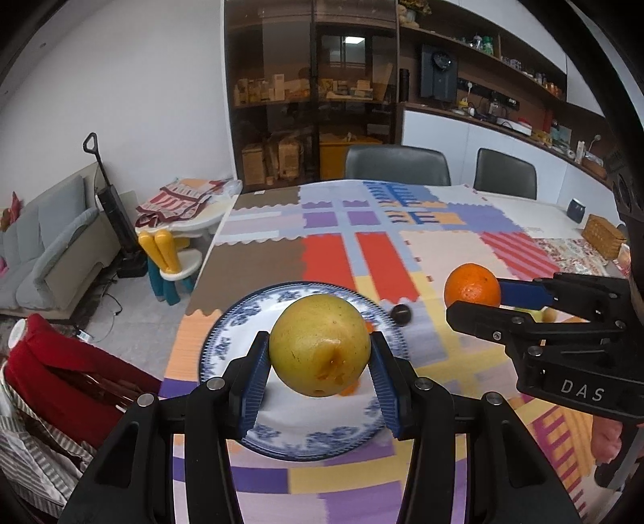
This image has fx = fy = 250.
Judging by depth only, is the spot at (320, 450) nearer to the viewer than the spot at (263, 80)? (Y/N) Answer: Y
Does the camera see the spot at (273, 432) from a shorter distance than the spot at (124, 164)? (Y/N) Answer: Y
Give me the range from the camera to the spot at (344, 269). Answer in cm. Reply in plain English. Answer: The camera is 36.8 cm from the spot at (344, 269).
